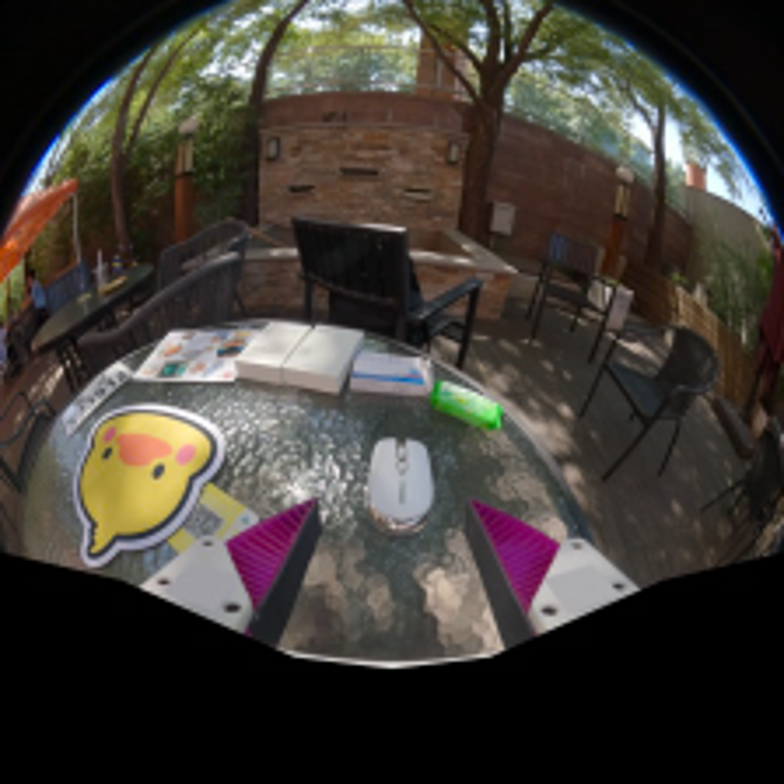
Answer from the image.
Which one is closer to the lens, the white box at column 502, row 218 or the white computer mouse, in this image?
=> It looks like the white computer mouse is nearer.
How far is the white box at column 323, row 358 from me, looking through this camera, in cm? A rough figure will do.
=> The camera is 40 cm from the white box at column 323, row 358.
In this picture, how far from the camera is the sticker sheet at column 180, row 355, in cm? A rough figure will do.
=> Approximately 42 cm.
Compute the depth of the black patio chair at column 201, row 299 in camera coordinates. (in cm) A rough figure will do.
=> Its depth is about 68 cm.
